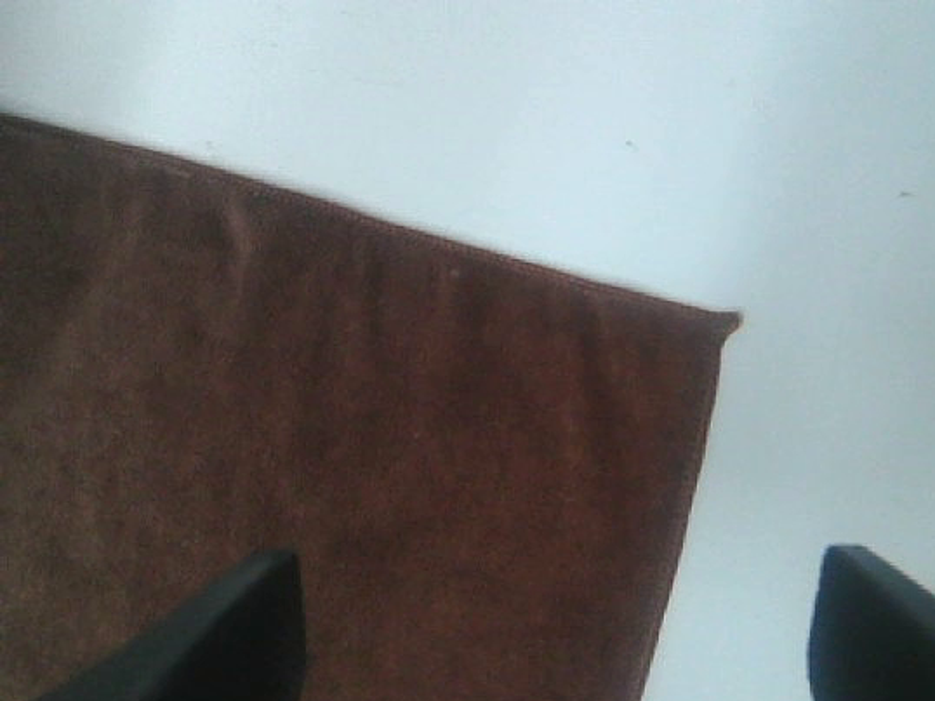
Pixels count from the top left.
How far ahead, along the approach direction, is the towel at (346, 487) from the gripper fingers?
~6 in.
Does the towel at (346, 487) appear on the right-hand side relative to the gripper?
No.
